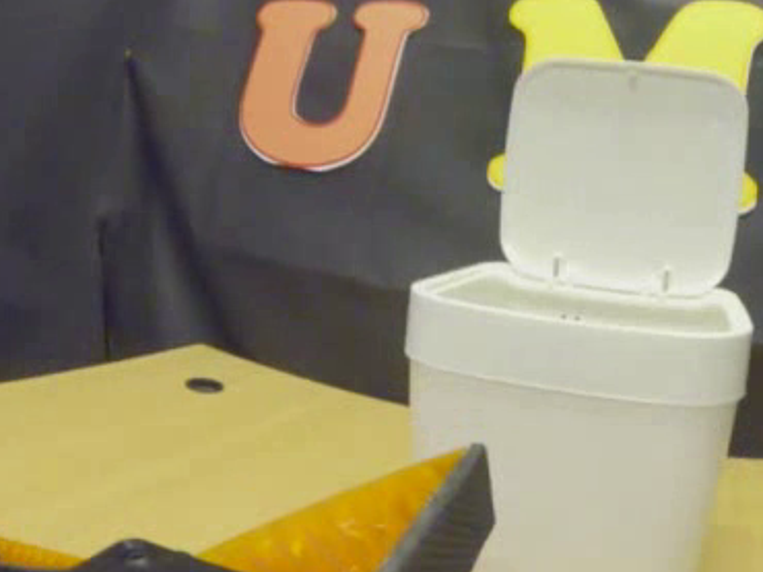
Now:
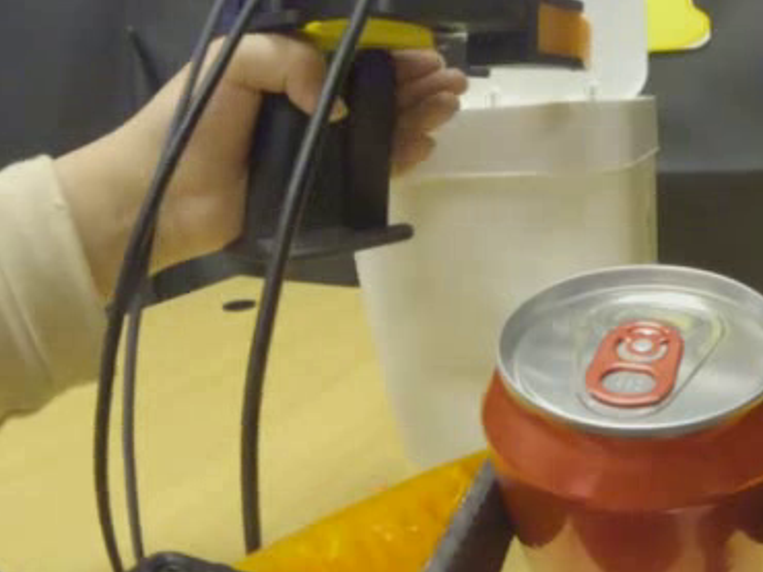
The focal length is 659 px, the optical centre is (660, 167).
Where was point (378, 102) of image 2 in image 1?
moved
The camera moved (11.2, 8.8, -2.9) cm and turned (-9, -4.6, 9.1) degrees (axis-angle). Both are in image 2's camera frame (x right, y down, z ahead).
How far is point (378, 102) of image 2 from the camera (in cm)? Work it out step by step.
Same point in image 1: it moved, so can't triangulate
Depth ≈ 23.5 cm
